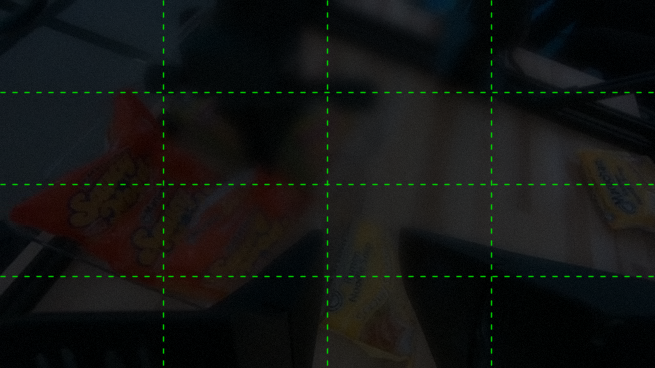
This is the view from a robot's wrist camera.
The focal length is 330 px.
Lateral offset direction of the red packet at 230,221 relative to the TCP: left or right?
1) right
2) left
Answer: 2) left
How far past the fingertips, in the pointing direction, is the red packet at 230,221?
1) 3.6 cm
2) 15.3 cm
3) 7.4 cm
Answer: 2) 15.3 cm
